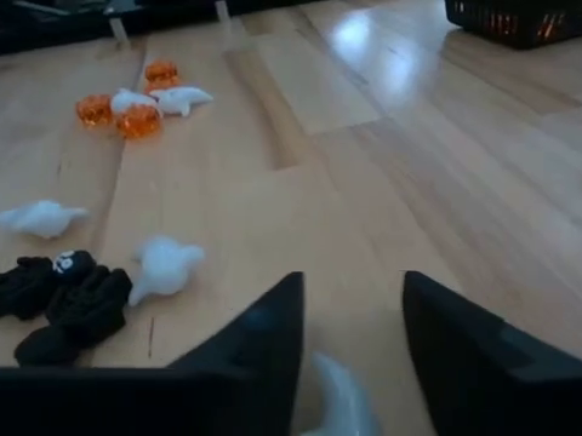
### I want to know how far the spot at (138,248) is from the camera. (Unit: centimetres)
14.5 cm

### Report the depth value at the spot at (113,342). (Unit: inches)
4.5 in

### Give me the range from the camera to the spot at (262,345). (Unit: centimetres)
6.5 cm

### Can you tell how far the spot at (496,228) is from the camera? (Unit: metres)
0.119 m

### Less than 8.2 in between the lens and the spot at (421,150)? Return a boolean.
true

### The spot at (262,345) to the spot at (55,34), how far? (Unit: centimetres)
46.9 cm

